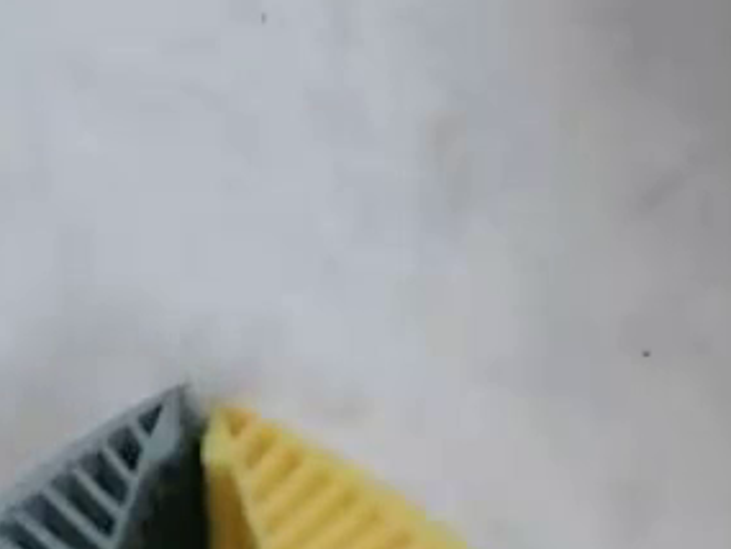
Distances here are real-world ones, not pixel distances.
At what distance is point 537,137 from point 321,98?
3.1cm

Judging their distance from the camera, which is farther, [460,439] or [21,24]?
[21,24]

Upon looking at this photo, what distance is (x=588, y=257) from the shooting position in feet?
0.526

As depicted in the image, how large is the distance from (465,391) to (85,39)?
0.078 meters

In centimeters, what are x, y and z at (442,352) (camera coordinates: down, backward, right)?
(1.0, -15.9, 1.0)

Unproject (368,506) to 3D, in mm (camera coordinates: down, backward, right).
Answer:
(22, -114, 0)

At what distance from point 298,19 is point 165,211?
0.117 feet

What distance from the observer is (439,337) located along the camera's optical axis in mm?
159

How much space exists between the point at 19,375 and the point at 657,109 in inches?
3.83

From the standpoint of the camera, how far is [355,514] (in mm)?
113

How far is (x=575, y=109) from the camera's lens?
166 mm

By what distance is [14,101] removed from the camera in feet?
0.566

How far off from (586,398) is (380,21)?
62 mm

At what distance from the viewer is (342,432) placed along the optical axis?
0.157m

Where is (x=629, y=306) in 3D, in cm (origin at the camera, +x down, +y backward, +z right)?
(0.4, -15.8, 3.5)

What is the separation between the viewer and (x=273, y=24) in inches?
6.80

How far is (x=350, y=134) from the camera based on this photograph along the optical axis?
0.549 ft

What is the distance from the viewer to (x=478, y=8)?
0.171m

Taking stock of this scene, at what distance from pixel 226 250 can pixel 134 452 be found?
0.046 meters

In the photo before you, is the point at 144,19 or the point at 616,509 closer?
the point at 616,509
